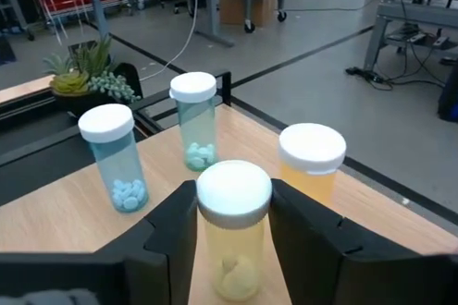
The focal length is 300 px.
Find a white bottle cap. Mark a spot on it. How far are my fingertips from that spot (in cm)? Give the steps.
Where the fingertips would meet: pixel (231, 191), depth ≈ 10.9 cm
White bottle cap: pixel (313, 144), depth ≈ 12.2 cm
Ahead = object depth − fingertip depth = 12.2 − 10.9 = 1.3 cm
Right of the fingertips ≈ 3.5 cm
Down from the fingertips ≈ -1.7 cm
Straight-line distance = √(ahead² + right² + down²) = √(1.3² + 3.5² + (-1.7)²) = 4.1 cm
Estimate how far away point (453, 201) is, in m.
1.352
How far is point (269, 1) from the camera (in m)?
3.383
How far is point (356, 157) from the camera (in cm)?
163.3
